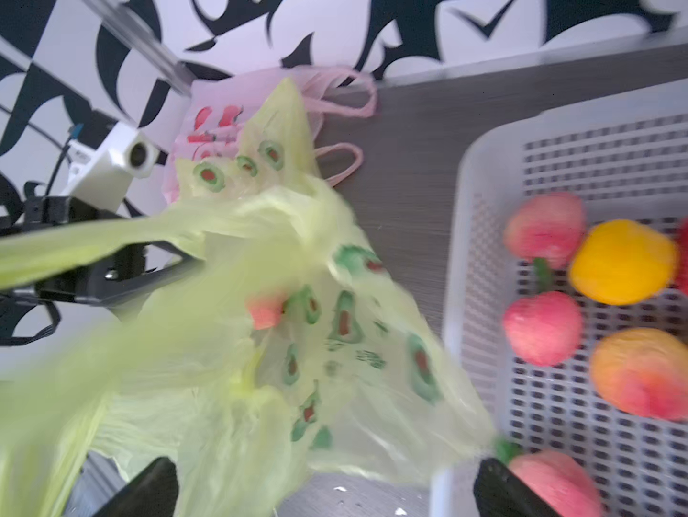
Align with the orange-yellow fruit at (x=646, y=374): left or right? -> Right, that's it.
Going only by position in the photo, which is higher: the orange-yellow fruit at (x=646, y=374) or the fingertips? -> The orange-yellow fruit at (x=646, y=374) is higher in the photo.
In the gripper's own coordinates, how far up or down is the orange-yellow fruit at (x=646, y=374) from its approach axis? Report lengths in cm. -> It's 6.6 centimetres down.
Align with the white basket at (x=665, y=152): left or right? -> Right, that's it.
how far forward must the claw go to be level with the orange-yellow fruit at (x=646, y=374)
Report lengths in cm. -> That'd be 12.1 centimetres.
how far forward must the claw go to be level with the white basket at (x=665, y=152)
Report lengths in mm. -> Around 210 millimetres forward.
